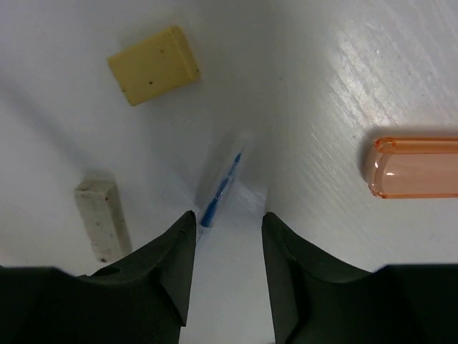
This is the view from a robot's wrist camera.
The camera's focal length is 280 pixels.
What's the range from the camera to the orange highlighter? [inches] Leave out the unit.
4.6
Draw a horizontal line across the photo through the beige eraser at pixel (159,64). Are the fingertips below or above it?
Below
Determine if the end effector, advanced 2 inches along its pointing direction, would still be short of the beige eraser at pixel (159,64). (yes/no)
No
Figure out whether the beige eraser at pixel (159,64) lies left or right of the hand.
left
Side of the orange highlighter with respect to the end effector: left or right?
right
